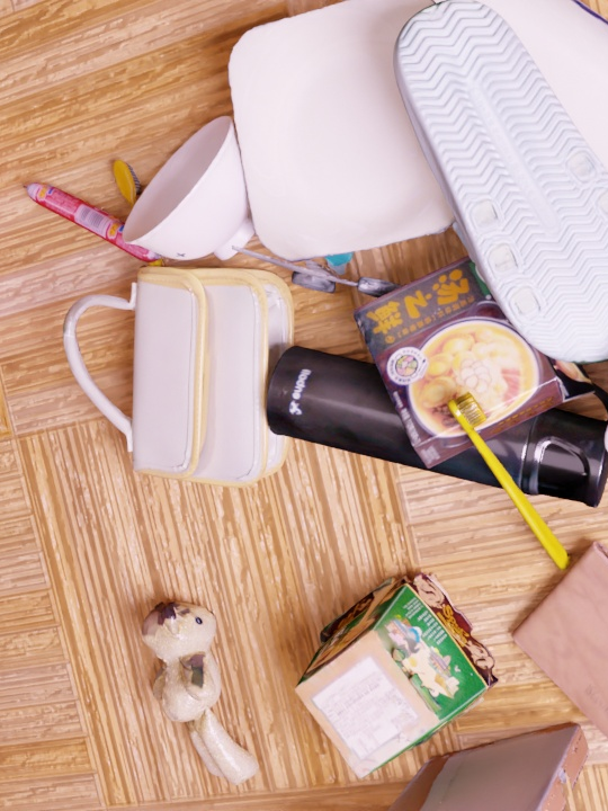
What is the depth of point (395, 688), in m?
0.69
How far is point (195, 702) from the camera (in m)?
0.79
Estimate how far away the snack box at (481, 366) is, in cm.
69.1
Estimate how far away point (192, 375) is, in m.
0.75
